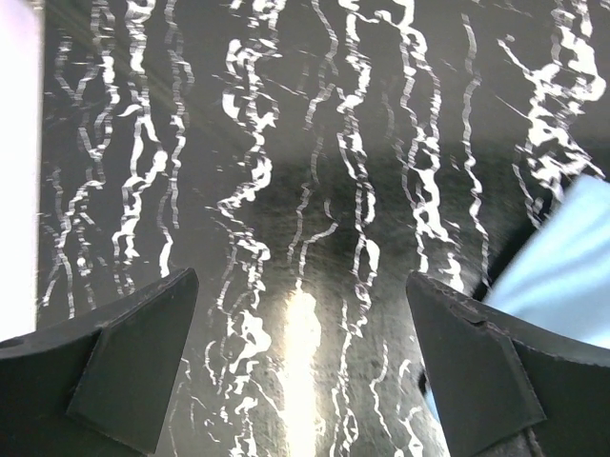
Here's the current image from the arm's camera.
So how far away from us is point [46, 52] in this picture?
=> 39.8 centimeters.
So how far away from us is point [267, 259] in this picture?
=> 34.3 centimeters.
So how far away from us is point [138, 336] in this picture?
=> 10.0 centimeters.
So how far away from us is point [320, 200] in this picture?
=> 33.8 centimeters.
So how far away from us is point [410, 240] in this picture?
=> 32.2 centimeters.
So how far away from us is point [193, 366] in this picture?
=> 34.9 centimeters.
